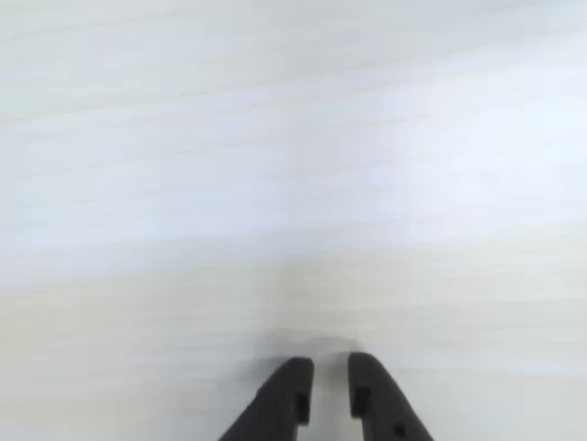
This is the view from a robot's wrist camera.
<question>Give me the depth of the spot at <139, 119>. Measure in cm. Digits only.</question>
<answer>13.2</answer>
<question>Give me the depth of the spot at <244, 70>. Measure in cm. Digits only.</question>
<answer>13.0</answer>
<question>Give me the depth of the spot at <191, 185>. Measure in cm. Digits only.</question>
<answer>13.0</answer>
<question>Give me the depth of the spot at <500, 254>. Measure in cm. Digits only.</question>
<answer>12.1</answer>
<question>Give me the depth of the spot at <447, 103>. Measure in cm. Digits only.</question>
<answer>12.5</answer>
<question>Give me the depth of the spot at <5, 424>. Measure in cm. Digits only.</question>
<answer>12.9</answer>
